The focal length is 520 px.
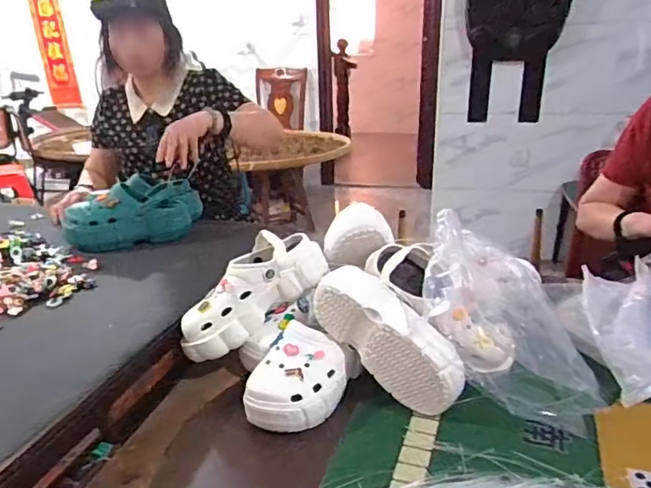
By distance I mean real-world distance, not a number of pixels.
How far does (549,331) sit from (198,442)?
0.563 meters

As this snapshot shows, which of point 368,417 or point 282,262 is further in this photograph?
point 282,262

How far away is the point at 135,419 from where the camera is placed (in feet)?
2.456

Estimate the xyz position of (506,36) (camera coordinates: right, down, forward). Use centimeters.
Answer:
(79.2, -90.7, 236.4)

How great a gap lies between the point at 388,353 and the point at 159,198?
643 millimetres

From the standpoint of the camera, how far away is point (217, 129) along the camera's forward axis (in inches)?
49.42

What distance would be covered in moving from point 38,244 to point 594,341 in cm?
108.1

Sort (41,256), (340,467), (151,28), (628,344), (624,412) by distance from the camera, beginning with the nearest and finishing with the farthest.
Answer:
(340,467)
(624,412)
(628,344)
(41,256)
(151,28)

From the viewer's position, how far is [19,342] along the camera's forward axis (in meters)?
0.760

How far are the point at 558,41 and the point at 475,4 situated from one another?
1.312 feet

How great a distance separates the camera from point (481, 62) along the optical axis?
2.456 metres

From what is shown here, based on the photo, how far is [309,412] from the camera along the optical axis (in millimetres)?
710

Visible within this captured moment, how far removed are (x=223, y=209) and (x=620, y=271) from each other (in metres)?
1.056

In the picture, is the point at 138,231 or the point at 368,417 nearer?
the point at 368,417

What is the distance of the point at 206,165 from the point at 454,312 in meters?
0.947

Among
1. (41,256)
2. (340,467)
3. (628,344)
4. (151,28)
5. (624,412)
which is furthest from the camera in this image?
(151,28)

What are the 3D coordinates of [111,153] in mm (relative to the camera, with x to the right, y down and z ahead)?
(-606, -255, 1484)

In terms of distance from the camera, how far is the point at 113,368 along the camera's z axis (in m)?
0.729

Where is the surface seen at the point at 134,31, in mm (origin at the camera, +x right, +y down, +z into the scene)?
(-476, -525, 1323)

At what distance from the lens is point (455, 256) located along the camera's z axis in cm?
76.9

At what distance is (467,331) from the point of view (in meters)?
0.760

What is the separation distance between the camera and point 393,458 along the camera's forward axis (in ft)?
2.184

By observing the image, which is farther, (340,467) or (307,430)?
(307,430)
